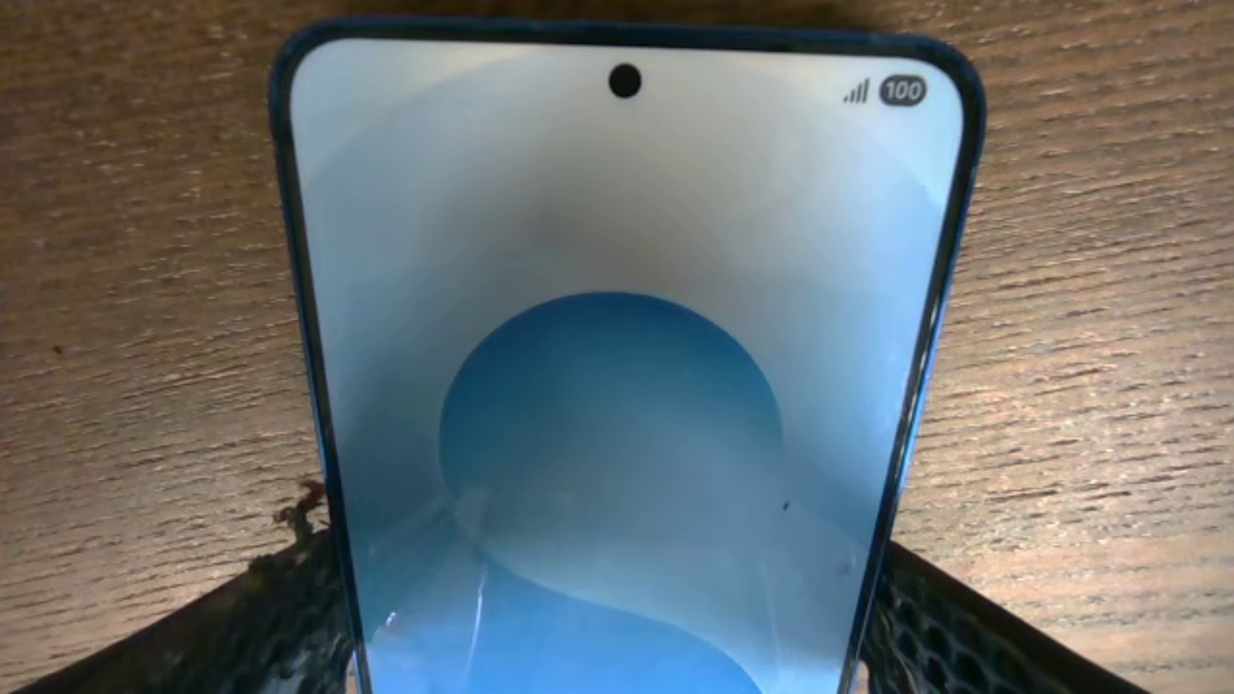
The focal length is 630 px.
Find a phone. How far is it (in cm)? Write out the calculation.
Pixel: (627, 214)
Edges: (307, 356), (930, 356)
Apparent size = 930 − 307 = 623 px
Physical size ≈ 7.3 cm
Depth = focal length × physical size ÷ apparent size = 630 × 7.3 ÷ 623 = 7.4 cm
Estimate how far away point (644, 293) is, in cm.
7.0
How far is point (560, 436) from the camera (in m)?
0.076
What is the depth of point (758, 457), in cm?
7.8
